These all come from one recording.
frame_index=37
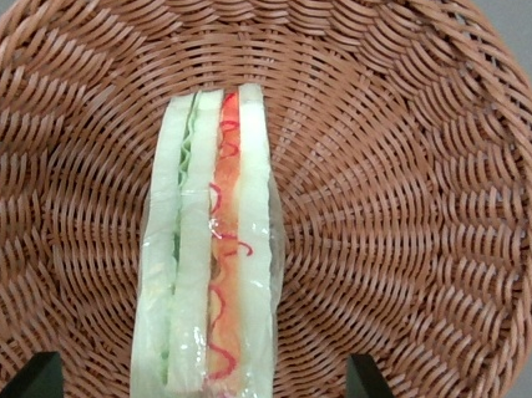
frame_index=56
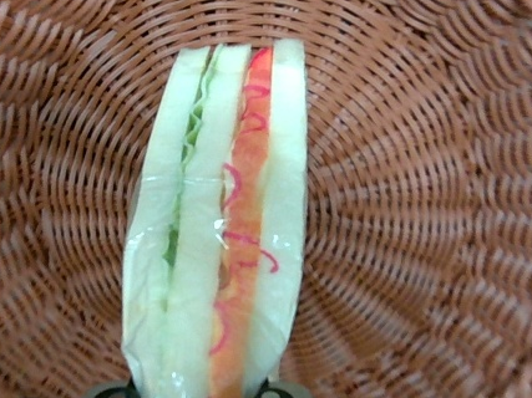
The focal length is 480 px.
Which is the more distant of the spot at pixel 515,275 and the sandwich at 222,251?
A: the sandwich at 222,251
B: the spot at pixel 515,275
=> B: the spot at pixel 515,275
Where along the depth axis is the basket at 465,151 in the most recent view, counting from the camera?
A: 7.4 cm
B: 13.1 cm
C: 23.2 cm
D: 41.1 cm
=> C: 23.2 cm
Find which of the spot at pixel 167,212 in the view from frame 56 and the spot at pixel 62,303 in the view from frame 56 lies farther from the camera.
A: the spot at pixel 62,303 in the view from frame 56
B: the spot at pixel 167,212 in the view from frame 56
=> A: the spot at pixel 62,303 in the view from frame 56
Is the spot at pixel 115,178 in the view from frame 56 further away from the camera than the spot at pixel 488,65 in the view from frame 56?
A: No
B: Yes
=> B: Yes
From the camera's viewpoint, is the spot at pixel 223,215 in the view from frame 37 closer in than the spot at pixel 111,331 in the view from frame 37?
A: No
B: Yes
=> B: Yes
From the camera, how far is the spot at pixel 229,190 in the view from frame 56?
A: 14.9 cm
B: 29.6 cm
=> A: 14.9 cm
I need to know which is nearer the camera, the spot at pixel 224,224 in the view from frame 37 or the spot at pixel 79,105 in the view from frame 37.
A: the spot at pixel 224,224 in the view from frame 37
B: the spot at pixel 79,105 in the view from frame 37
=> A: the spot at pixel 224,224 in the view from frame 37
